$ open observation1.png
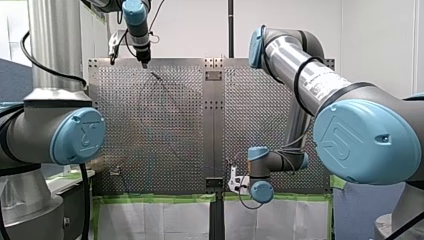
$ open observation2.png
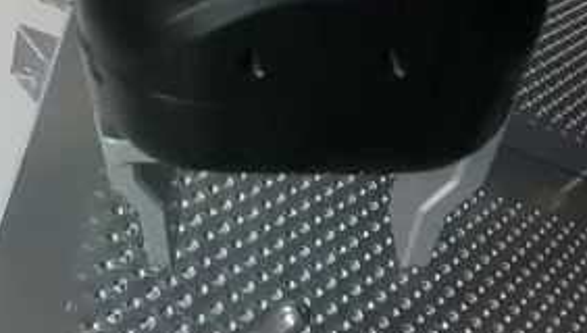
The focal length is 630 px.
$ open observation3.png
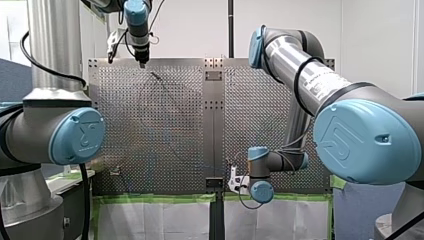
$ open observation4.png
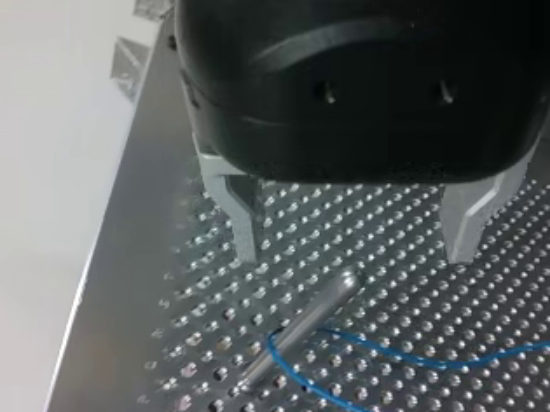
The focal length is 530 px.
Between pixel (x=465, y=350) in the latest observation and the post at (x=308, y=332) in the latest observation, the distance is 20.5 centimetres.
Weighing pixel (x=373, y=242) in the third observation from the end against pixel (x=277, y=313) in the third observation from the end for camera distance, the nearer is pixel (x=277, y=313) in the third observation from the end.
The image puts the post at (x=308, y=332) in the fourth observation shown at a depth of 26.5 centimetres.
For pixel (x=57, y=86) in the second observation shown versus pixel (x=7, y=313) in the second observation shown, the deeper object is pixel (x=57, y=86) in the second observation shown.
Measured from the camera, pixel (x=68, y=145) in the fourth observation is 39.5 centimetres away.
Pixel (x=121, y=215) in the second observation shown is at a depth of 38.7 centimetres.
